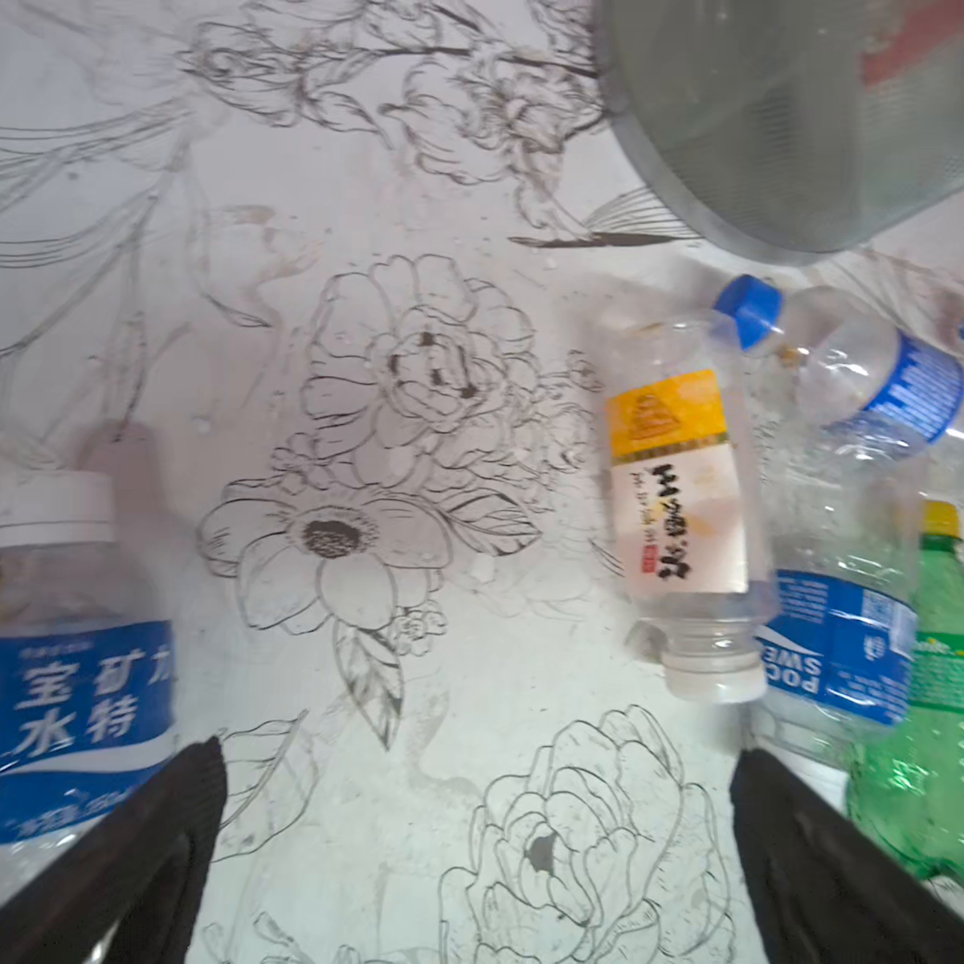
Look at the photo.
- remaining stroke from the fingertips to the green bottle at <945, 725>: 0.101 m.
- fingertips → the blue-label bottle at <42, 667>: 0.122 m.
- the green bottle at <945, 725> left or right of hand: Right.
